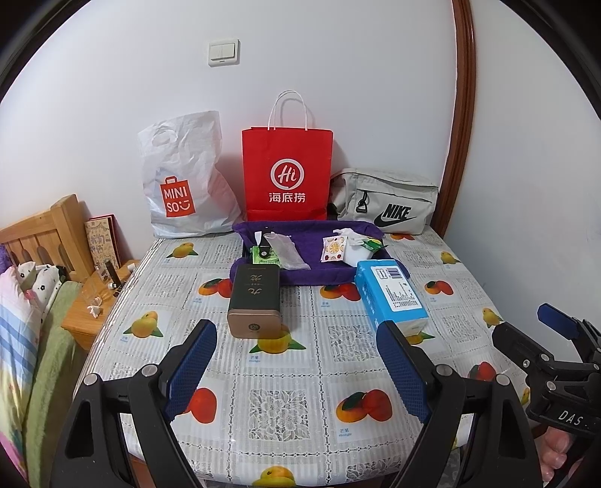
Operator: what depth is the spot at pixel (402, 248) at
[centimeters] Number only.
Robot: 61.0
Operator: The table @ (285, 398) — depth? [centimeters] Number only.
Robot: 28.0
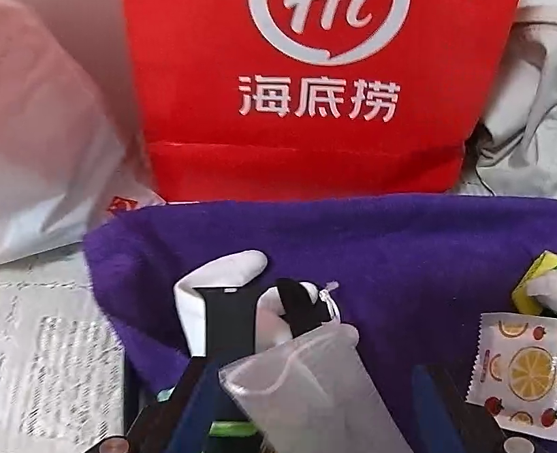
Operator: what depth is the red paper bag @ (323, 11) at
[centimeters] Number only.
Robot: 20.3
Operator: The purple towel @ (412, 257) — depth? [centimeters] Number only.
Robot: 27.2
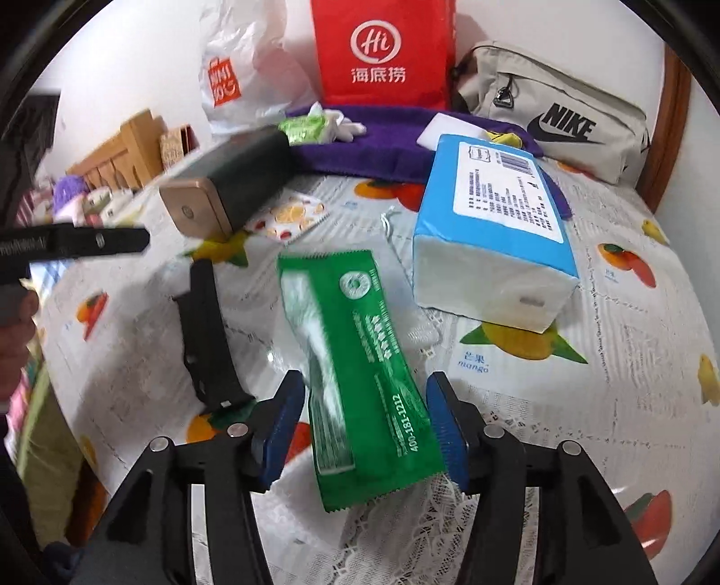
Operator: what depth is the green sachet @ (360, 373) at
[centimeters] Number only.
Robot: 12.0
Operator: The blue tissue pack @ (490, 234) — depth? [centimeters] Number only.
Robot: 12.0
